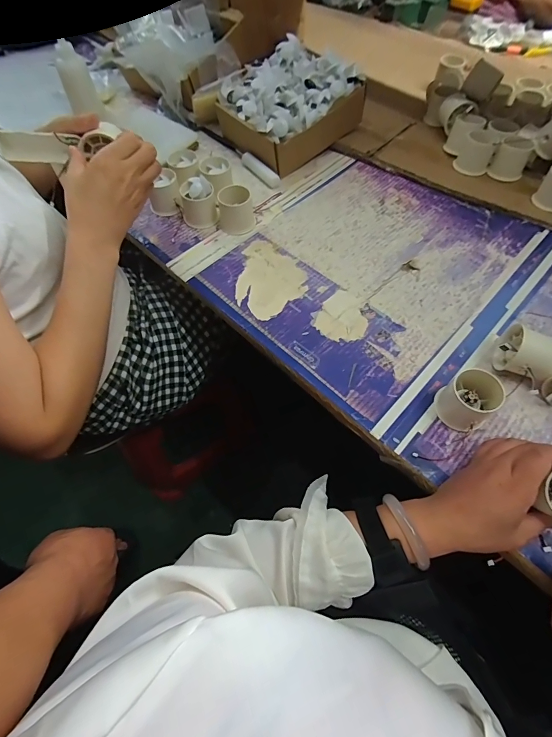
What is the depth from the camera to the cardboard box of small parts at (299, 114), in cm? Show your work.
Edges: (235, 146), (352, 64)
True size across the view ≈ 25.7 cm
Size in pixels = √((352 − 235)² + (146 − 64)²) = 143 px
Focal length ≈ 350 px
Distance from the camera = focal length × true size ÷ size in pixels = 350 × 25.7 ÷ 143 = 62.9 cm
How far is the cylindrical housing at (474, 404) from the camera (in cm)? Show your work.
Edges: (442, 422), (497, 377)
True size across the view ≈ 7.8 cm
Size in pixels = √((497 − 442)² + (422 − 377)²) = 71 px
Distance from the camera = focal length × true size ÷ size in pixels = 350 × 7.8 ÷ 71 = 38.5 cm
